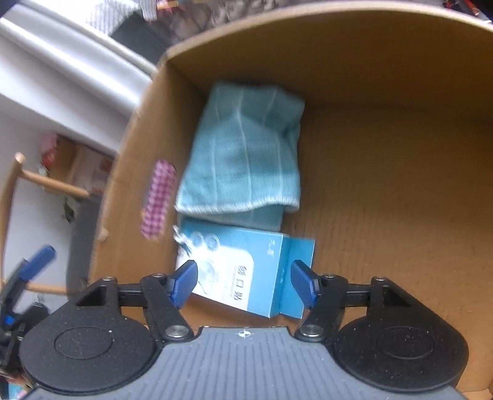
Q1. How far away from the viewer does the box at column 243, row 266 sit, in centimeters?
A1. 18.3 centimeters

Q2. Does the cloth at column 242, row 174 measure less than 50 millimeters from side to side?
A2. no

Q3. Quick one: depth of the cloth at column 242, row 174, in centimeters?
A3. 19.0 centimeters

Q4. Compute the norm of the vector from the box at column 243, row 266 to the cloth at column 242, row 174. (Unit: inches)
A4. 3.0 inches

